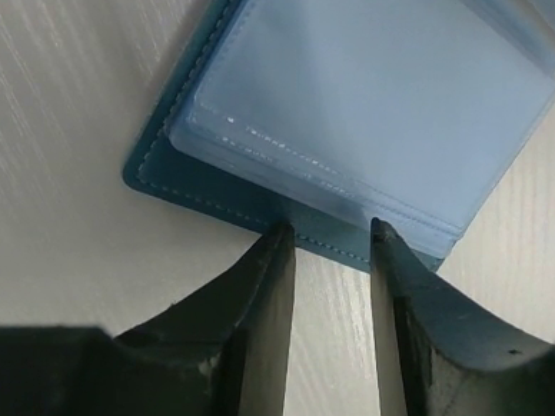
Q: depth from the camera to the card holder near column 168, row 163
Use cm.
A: About 13.1 centimeters.
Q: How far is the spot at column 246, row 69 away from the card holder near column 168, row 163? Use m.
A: About 0.028 meters.
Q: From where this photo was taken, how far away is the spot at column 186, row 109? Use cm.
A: About 12.2 centimeters.
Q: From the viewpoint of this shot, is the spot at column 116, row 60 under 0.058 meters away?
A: Nope.
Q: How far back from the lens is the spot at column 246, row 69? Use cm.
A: About 12.2 centimeters.
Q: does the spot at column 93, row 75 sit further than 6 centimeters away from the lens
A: Yep.
